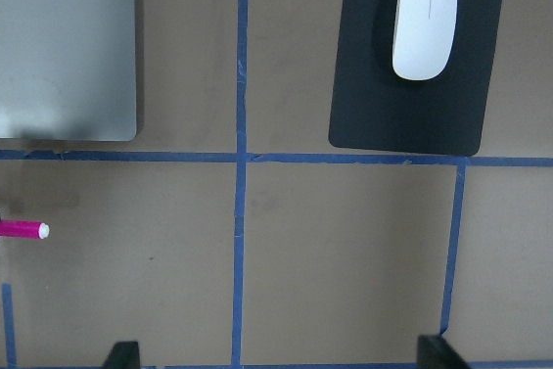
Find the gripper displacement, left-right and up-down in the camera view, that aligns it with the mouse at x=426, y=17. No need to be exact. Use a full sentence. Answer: In the wrist camera view, aligning the jaws with the mouse at x=426, y=17 takes a move of 164 millimetres right and 186 millimetres up.
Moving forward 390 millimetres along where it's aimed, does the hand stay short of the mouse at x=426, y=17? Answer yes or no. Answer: no
